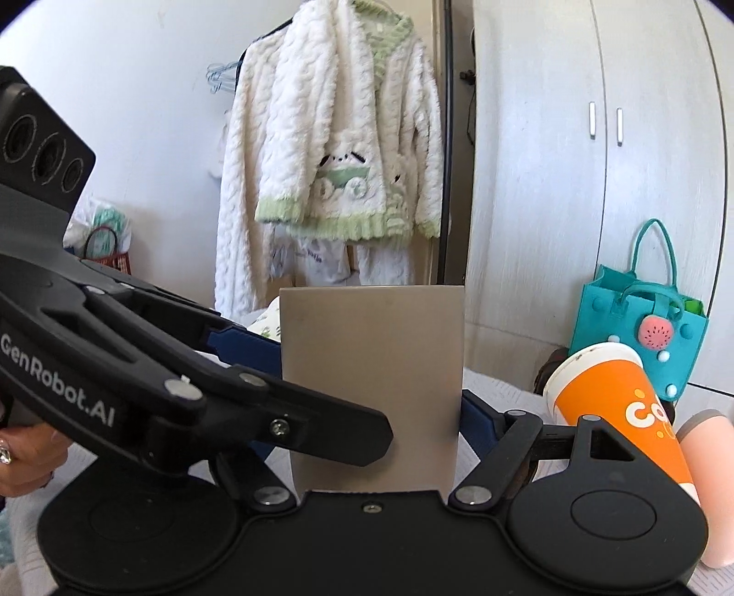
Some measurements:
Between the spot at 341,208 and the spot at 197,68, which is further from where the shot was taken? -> the spot at 197,68
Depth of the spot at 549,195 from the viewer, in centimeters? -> roughly 72.0 cm
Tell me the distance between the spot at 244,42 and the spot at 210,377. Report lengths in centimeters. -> roughly 168.8 cm
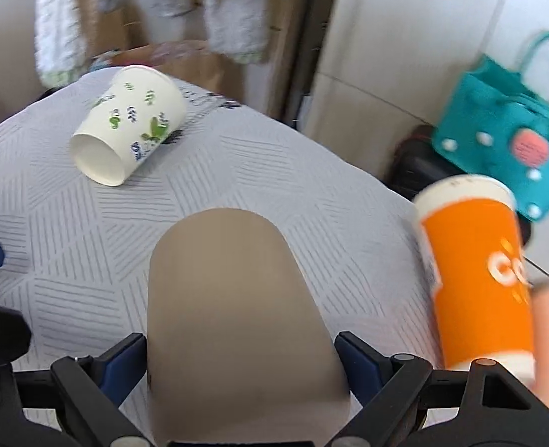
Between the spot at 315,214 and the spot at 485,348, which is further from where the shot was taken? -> the spot at 315,214
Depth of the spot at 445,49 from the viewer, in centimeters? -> roughly 71.6 cm
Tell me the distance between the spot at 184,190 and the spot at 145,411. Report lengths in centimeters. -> roughly 16.5 cm
